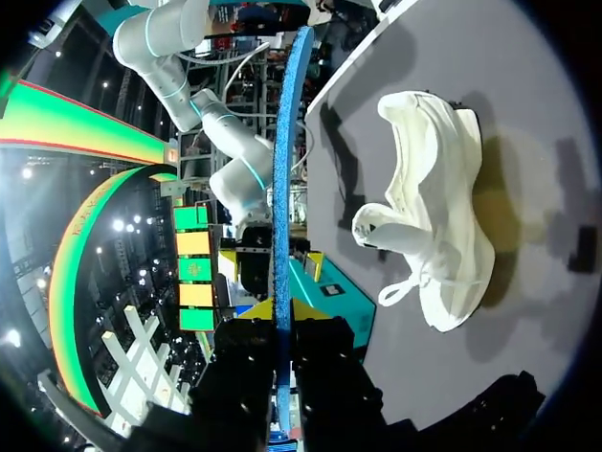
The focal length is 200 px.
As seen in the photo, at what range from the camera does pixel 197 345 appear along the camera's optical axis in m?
6.384

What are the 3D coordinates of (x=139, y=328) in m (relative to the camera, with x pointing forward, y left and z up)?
(3.759, 4.473, -2.929)

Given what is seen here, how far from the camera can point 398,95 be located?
15.9 cm

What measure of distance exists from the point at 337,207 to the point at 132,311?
240.54 inches

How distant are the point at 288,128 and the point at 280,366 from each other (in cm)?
11.1

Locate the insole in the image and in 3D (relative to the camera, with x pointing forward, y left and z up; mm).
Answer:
(281, 169), at (87, 8, 25)

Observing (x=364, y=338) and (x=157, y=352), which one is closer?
(x=364, y=338)

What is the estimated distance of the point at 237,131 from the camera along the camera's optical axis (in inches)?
17.38

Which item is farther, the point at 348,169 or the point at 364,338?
the point at 348,169

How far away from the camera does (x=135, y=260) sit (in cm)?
465.0

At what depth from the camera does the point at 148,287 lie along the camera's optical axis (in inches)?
203.51

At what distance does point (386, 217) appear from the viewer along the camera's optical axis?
7.46 inches

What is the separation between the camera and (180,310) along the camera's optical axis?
20.210ft

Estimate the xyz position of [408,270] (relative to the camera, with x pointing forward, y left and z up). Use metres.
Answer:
(0.321, -0.192, -0.079)

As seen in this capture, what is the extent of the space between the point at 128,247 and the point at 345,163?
649.9cm

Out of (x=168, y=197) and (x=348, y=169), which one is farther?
(x=168, y=197)

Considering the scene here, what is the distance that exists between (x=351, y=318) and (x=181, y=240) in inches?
286.03

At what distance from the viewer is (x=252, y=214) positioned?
1.273 ft
